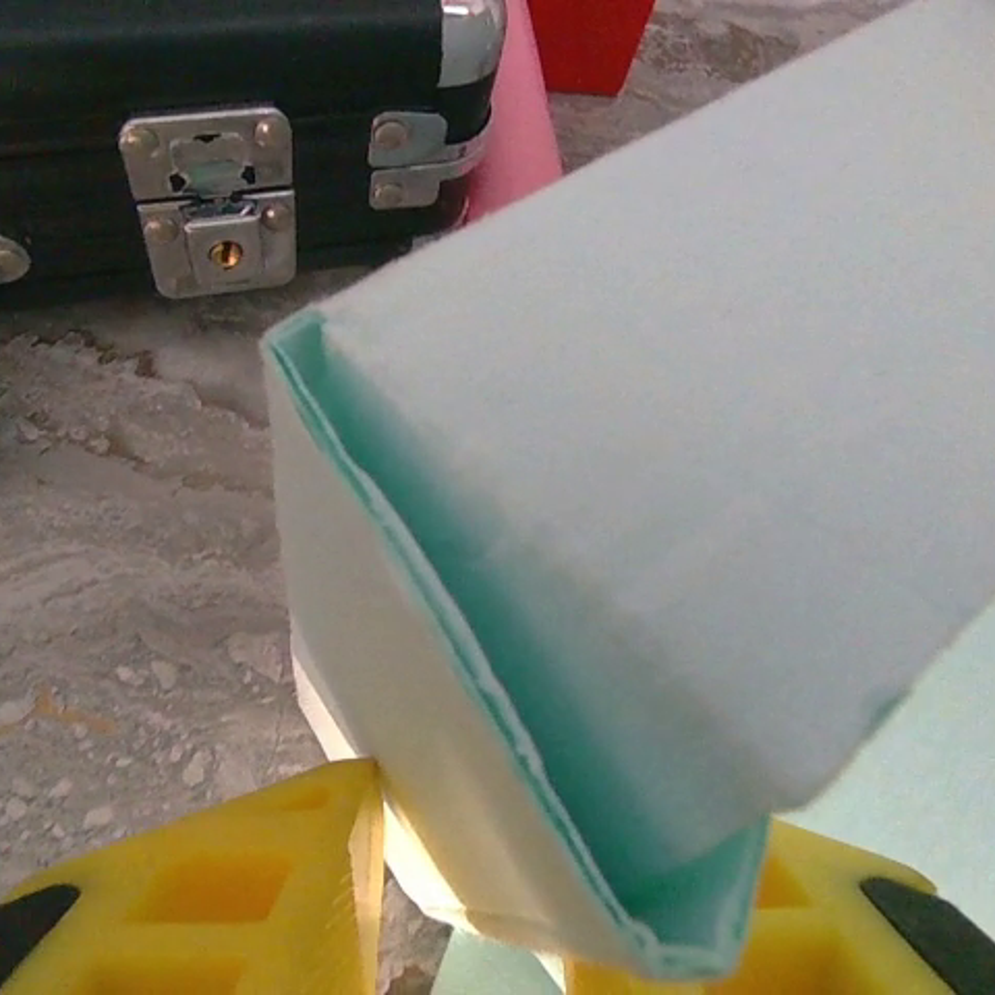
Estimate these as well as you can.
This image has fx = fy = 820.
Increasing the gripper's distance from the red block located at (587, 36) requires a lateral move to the left.
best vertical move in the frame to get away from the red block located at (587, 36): down
